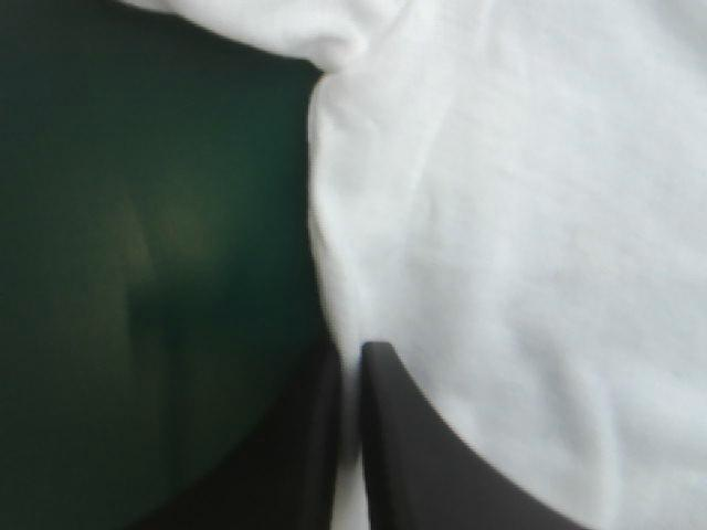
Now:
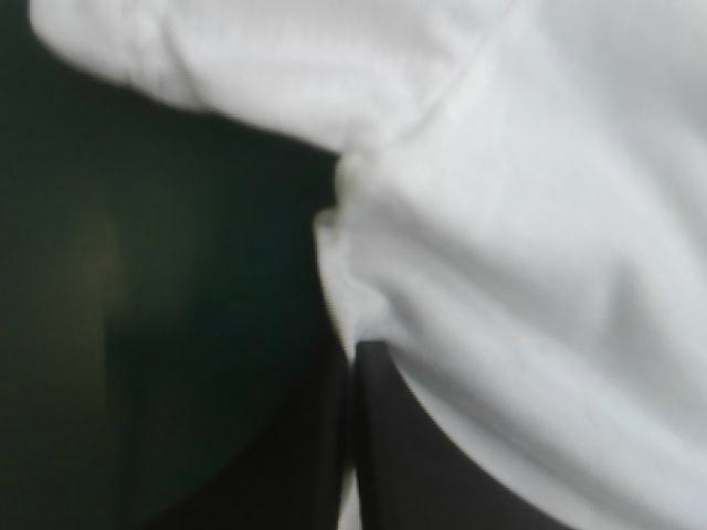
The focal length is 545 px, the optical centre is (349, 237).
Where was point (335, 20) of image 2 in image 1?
out of view
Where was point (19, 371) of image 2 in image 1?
[29, 304]
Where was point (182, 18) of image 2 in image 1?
out of view
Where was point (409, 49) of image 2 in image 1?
out of view
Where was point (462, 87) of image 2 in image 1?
out of view
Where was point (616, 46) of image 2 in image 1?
out of view
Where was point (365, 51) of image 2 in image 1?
out of view
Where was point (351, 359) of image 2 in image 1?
on the gripper
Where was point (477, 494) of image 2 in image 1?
on the gripper
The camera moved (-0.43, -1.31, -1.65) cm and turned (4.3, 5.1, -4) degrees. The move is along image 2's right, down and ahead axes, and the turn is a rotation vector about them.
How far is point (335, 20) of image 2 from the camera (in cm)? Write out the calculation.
Match in image 1: out of view, so can't triangulate
Depth ≈ 11.4 cm
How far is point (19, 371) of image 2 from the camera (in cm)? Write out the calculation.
Match in image 1: (29, 304)
Lens distortion: small
Without the rotation = (29, 304) rotated by (-4.3, -5.1, 4) degrees = (-50, 325)
Shift in x = -50 − 19 = -69 px
Pixels from centre = -50 − 349 = -399 px
Depth = (focal length × move right − pixels from centre × move ahead) / shift = (545 × (-0.43) − (-399) × (-1.65)) / (-69) = (-234.35 − 658.35) / (-69) = -892.7 / (-69) = 12.9 cm
